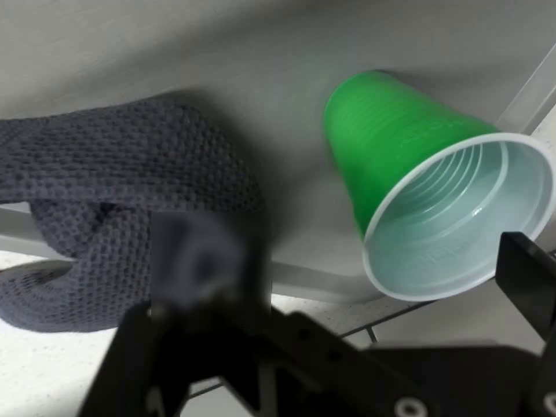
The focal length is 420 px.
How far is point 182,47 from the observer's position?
22.8cm

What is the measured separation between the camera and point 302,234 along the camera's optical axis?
12.87 inches

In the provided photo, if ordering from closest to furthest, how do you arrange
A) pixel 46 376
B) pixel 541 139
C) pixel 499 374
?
pixel 499 374, pixel 541 139, pixel 46 376

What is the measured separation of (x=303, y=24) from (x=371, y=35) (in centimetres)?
4.2

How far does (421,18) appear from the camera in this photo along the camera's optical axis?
0.243 m

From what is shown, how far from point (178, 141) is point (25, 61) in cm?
8.6

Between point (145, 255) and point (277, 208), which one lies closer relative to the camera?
point (145, 255)

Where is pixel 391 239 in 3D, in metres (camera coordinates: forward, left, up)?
(0.223, -0.061, -0.017)

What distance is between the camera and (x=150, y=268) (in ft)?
0.748

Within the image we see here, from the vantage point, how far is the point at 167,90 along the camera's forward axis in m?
0.240

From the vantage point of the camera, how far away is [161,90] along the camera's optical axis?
239 millimetres

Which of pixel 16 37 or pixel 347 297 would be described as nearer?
pixel 16 37

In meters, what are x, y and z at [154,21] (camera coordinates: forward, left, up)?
(0.218, 0.062, 0.095)

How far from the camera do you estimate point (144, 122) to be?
21.1 centimetres

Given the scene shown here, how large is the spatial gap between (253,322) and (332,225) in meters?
0.234

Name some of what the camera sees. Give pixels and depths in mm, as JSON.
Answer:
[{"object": "green cup", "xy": [394, 138], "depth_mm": 181}]

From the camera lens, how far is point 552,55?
27.3cm

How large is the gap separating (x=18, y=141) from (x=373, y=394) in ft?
0.682
